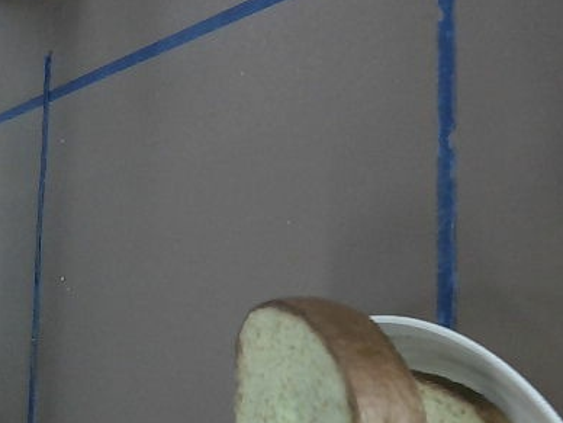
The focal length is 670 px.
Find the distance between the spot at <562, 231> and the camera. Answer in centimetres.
around 26.3 centimetres
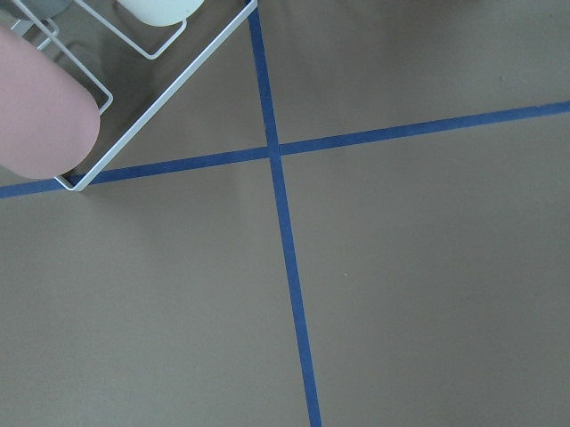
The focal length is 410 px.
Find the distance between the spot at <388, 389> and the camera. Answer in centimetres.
around 36.0 centimetres
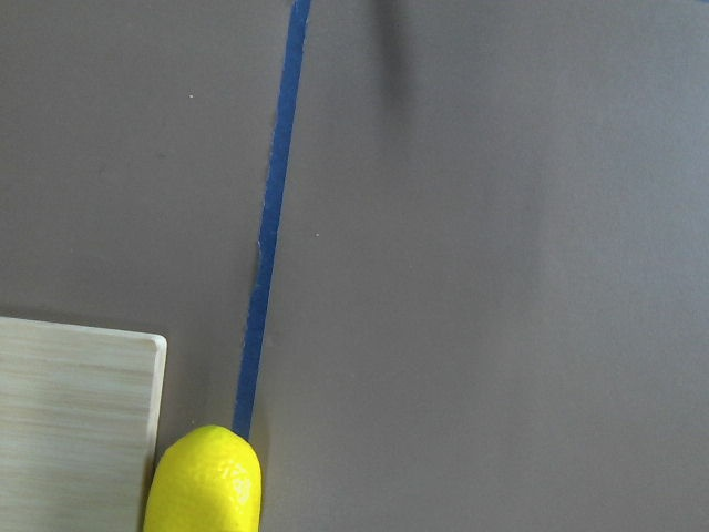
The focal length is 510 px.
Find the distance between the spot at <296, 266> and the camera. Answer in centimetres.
around 28.0 centimetres
